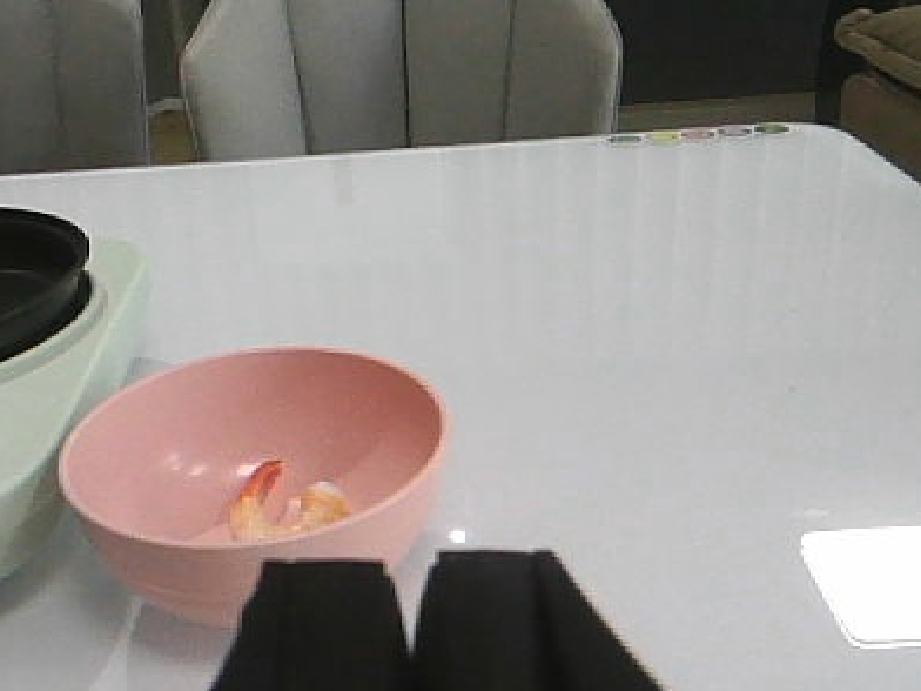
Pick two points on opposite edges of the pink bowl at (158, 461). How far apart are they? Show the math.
Real size ≈ 12.7 cm
Edge pixels: (89, 536), (443, 409)
Apparent size = √((443 − 89)² + (536 − 409)²) = 376 px
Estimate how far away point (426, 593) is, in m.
0.108
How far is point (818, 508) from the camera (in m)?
0.438
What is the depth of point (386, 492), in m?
0.427
